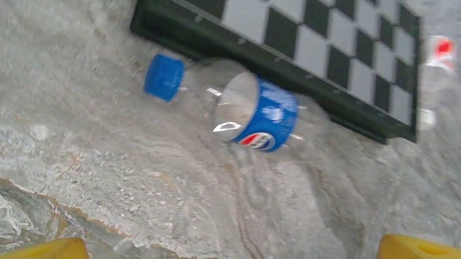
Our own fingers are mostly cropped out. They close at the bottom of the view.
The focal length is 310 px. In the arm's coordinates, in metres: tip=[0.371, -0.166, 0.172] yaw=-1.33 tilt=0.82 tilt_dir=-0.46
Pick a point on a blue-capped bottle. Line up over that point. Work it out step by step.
Blue-capped bottle: at (242, 110)
Going straight down, the gripper lands at: (108, 214)
Gap right in the picture ≈ 0.078 m
Gap up in the picture ≈ 0.075 m
Picture right, in the arm's axes = (cos(yaw), sin(yaw)) = (cos(-1.33), sin(-1.33)) = (0.238, -0.971)
Picture up, in the arm's axes = (-sin(yaw), cos(yaw)) = (0.971, 0.238)
Move = gap right · picture right + gap up · picture up = 0.078 · (0.238, -0.971) + 0.075 · (0.971, 0.238) = (0.091, -0.058) m
Goal = tip + move = (0.371, -0.166) + (0.091, -0.058) = (0.462, -0.224) m
Length of the move = √(0.091² + (-0.058)²) = 0.108 m
Lined up already (within 0.02 m)? 0.108 ≥ 0.02, so no
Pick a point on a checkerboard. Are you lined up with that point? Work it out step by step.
Checkerboard: at (301, 20)
Going straight down, the gripper lands at: (108, 214)
Gap right in the picture ≈ 0.152 m
Gap up in the picture ≈ 0.172 m
Picture right, in the arm's axes = (cos(yaw), sin(yaw)) = (cos(-1.33), sin(-1.33)) = (0.238, -0.971)
Picture up, in the arm's axes = (-sin(yaw), cos(yaw)) = (0.971, 0.238)
Move = gap right · picture right + gap up · picture up = 0.152 · (0.238, -0.971) + 0.172 · (0.971, 0.238) = (0.203, -0.107) m
Goal = tip + move = (0.371, -0.166) + (0.203, -0.107) = (0.574, -0.273) m
Length of the move = √(0.203² + (-0.107)²) = 0.229 m
Lined up (within 0.02 m)? 0.229 ≥ 0.02, so no
